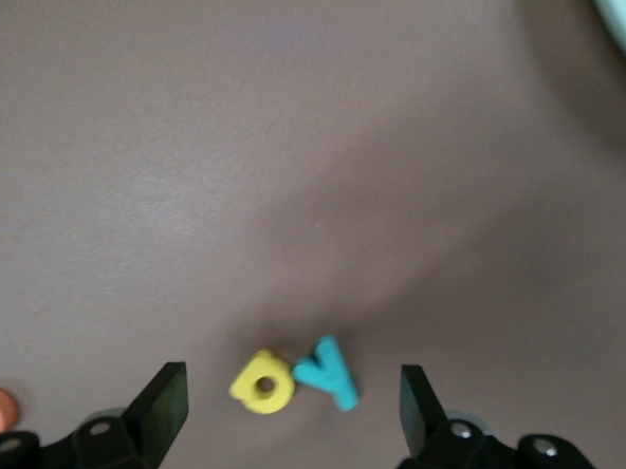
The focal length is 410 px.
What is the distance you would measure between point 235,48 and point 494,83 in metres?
0.116

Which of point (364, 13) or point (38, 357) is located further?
point (38, 357)

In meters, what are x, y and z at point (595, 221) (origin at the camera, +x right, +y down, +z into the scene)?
(0.130, -0.006, 0.183)

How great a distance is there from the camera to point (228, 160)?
18.7 cm

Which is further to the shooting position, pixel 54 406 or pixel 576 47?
pixel 54 406

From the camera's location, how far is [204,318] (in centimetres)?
19.6

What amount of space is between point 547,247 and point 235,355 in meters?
0.155

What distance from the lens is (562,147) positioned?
179mm

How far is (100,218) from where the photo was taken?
193 millimetres

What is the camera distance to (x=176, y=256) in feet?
0.634

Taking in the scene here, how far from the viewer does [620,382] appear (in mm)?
192

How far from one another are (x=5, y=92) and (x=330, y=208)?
0.157m

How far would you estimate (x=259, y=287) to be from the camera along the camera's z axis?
0.193 meters

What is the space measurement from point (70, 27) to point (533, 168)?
0.217 meters

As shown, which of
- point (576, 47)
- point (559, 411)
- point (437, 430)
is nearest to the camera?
point (437, 430)

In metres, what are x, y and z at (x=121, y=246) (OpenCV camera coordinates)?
(-0.090, 0.006, 0.194)

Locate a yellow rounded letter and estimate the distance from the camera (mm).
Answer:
(264, 382), 197 mm

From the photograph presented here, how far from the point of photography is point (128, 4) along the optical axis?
0.180 metres
